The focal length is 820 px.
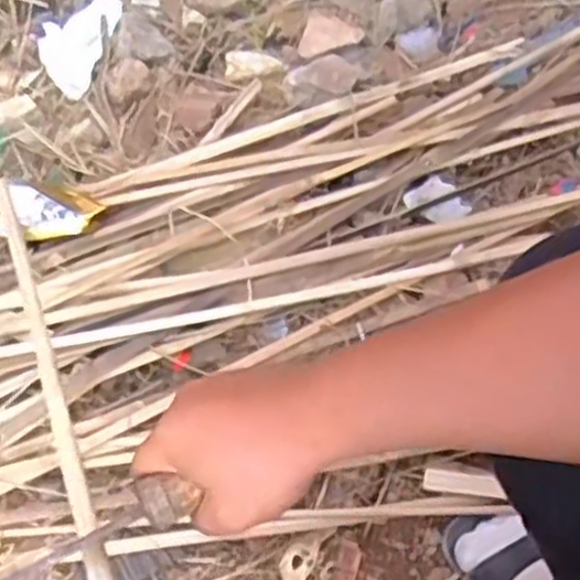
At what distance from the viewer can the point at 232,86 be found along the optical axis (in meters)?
1.11

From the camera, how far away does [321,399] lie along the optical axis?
16.53 inches

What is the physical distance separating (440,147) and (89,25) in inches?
22.27

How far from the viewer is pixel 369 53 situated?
43.21 inches

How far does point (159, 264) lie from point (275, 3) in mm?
470

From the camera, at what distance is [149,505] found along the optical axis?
17.63 inches

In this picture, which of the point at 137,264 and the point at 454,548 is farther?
the point at 137,264

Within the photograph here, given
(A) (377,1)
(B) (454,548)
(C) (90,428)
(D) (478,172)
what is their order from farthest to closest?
1. (A) (377,1)
2. (D) (478,172)
3. (C) (90,428)
4. (B) (454,548)

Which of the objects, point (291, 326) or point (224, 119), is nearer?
point (291, 326)

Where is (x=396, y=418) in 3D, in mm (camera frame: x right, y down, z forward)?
(52, 63, 397)

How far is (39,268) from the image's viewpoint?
0.97 metres

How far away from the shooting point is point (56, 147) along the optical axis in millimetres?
1077

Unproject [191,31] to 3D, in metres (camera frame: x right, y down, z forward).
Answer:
(-0.140, -0.370, 1.193)

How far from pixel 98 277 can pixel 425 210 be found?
1.247 feet

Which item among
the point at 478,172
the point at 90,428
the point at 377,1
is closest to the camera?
the point at 90,428

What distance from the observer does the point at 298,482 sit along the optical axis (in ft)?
1.39

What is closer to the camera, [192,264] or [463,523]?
[463,523]

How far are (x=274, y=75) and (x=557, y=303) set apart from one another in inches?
31.47

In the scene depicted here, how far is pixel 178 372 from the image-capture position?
0.92m

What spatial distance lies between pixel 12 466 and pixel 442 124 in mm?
619

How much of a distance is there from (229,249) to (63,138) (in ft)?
1.03

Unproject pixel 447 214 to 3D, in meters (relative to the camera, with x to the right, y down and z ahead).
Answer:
(0.186, -0.089, 0.952)

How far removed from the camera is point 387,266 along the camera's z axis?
35.67 inches
